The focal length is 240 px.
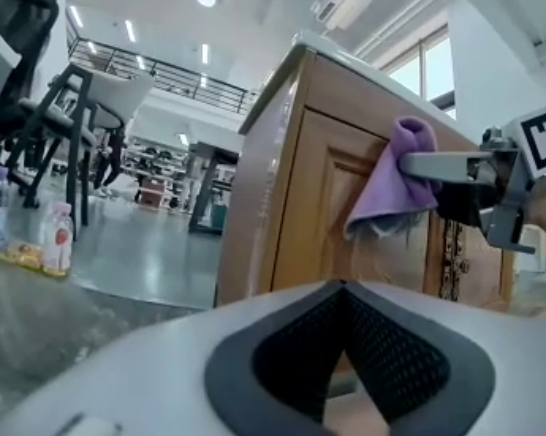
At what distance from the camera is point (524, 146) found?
0.432 feet

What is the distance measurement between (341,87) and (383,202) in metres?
0.142

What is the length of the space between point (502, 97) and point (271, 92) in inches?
133.44

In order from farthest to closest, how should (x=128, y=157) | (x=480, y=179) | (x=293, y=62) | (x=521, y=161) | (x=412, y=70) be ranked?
(x=128, y=157)
(x=412, y=70)
(x=293, y=62)
(x=480, y=179)
(x=521, y=161)

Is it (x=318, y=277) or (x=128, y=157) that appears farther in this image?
(x=128, y=157)

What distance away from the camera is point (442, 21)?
276.4 cm

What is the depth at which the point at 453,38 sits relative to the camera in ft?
7.725

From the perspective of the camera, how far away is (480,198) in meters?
0.189

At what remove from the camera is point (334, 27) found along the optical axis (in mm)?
4193

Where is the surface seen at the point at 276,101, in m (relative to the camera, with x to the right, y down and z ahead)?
(-0.001, -0.159, 0.309)

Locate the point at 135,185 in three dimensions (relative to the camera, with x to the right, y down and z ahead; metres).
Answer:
(-3.209, -0.627, 5.479)

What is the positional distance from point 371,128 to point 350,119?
0.032 meters

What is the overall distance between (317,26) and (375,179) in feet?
19.491

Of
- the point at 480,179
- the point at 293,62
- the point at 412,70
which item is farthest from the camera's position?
the point at 412,70

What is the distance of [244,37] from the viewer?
490.5 centimetres

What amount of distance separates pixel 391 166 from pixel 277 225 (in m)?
0.137

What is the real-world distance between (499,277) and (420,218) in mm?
315

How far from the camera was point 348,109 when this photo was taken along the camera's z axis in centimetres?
24.2

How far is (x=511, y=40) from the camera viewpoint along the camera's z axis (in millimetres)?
1179

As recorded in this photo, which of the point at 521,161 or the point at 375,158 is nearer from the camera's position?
the point at 521,161

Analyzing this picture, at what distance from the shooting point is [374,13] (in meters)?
3.388

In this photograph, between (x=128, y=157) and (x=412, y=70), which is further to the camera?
(x=128, y=157)

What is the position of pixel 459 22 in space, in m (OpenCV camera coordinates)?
(2.846, -3.084, 2.184)
